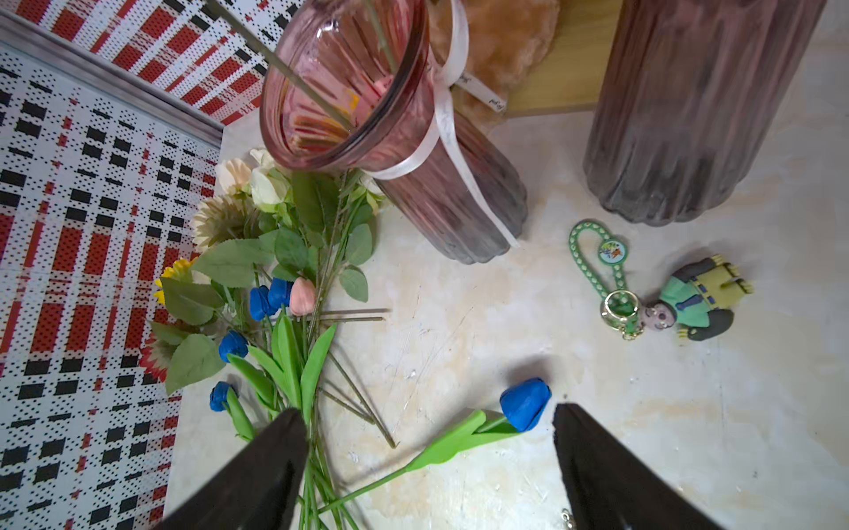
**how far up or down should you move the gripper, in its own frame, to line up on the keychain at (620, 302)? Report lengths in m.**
0.048 meters down

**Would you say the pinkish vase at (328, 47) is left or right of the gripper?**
Left

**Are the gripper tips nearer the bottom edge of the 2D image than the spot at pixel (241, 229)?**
Yes

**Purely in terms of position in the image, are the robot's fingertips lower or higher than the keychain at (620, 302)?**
Lower

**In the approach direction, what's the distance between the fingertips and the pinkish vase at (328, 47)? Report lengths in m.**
0.130 meters

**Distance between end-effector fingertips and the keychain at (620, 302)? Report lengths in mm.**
214 millimeters

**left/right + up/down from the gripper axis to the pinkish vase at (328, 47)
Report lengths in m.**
0.055 meters to the left / 0.113 meters up

